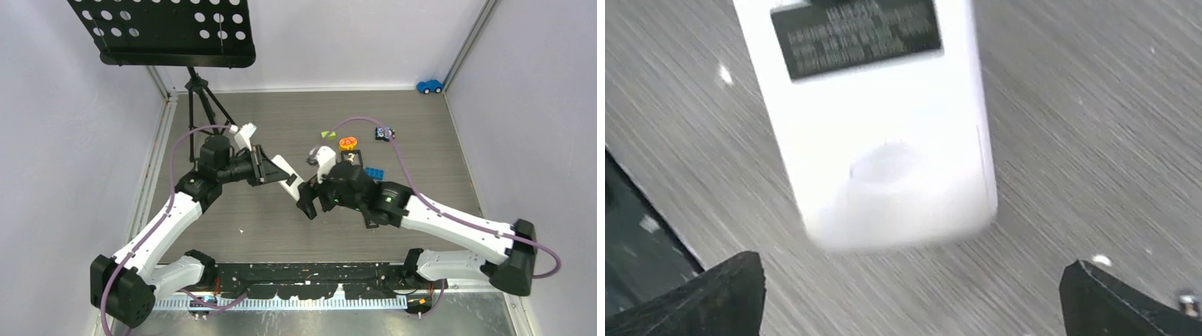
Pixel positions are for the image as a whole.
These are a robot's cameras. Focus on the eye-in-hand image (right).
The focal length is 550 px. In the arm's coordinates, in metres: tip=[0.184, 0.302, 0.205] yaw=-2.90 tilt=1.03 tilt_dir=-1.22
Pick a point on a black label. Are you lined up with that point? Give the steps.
Black label: pixel (856, 27)
Spot straight below the gripper: (973, 276)
Gap right in the picture ≈ -0.006 m
Gap up in the picture ≈ 0.053 m
Picture right, in the arm's axes = (cos(yaw), sin(yaw)) = (cos(-2.90), sin(-2.90)) = (-0.971, -0.239)
Picture up, in the arm's axes = (-sin(yaw), cos(yaw)) = (0.239, -0.971)
Move = gap right · picture right + gap up · picture up = -0.006 · (-0.971, -0.239) + 0.053 · (0.239, -0.971) = (0.018, -0.050) m
Goal = tip + move = (0.184, 0.302) + (0.018, -0.050) = (0.202, 0.252) m
Length of the move = √(0.018² + (-0.050)²) = 0.053 m
Lined up (within 0.02 m)? 0.053 ≥ 0.02, so no
